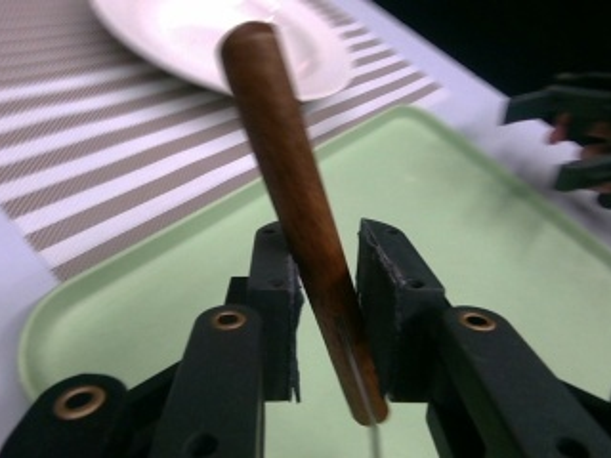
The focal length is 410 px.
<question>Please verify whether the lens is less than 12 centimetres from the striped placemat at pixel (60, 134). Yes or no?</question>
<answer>no</answer>
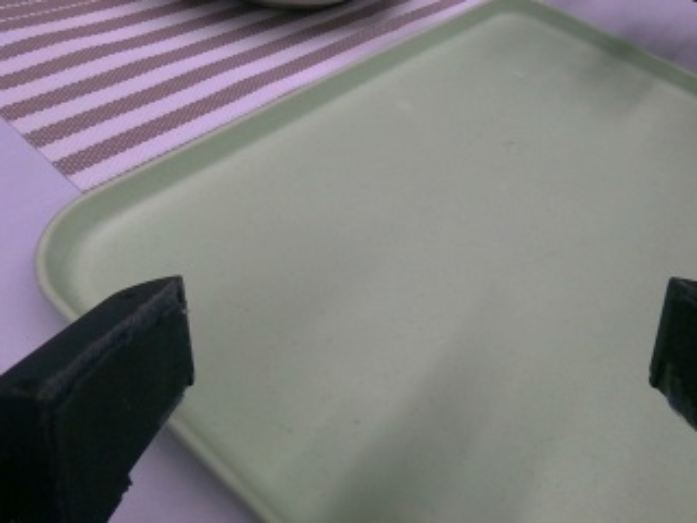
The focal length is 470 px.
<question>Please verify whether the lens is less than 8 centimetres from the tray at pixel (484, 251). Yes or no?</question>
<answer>no</answer>
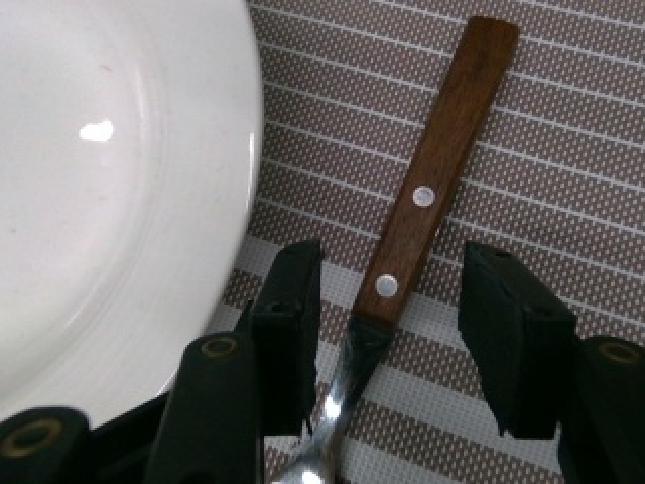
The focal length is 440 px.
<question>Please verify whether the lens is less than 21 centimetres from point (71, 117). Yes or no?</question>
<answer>yes</answer>
